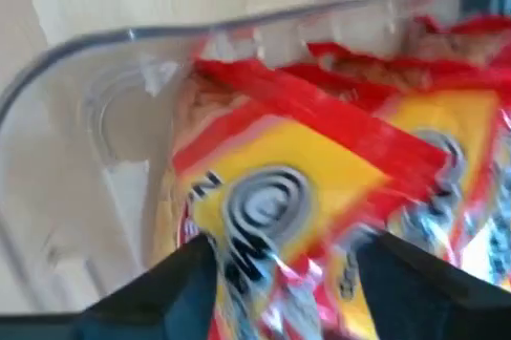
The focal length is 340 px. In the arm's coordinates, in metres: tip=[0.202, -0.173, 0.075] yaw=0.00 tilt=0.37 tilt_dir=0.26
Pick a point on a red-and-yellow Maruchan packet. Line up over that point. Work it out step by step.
Red-and-yellow Maruchan packet: pixel (288, 166)
Spot straight below the gripper: (281, 247)
Gap right in the image: about -0.002 m
Gap up in the image: about 0.028 m
Image right, in the arm's axes = (cos(yaw), sin(yaw)) = (cos(0.00), sin(0.00)) = (1.000, 0.000)
Image up, in the arm's axes = (-sin(yaw), cos(yaw)) = (0.000, 1.000)
Move = gap right * image right + gap up * image up = -0.002 * (1.000, 0.000) + 0.028 * (0.000, 1.000) = (-0.002, 0.028) m
Goal = tip + move = (0.202, -0.173) + (-0.002, 0.028) = (0.200, -0.145) m
Length of the move = sqrt((-0.002)^2 + 0.028^2) = 0.028 m
Lined up already (within 0.02 m)? 0.028 >= 0.02, so no
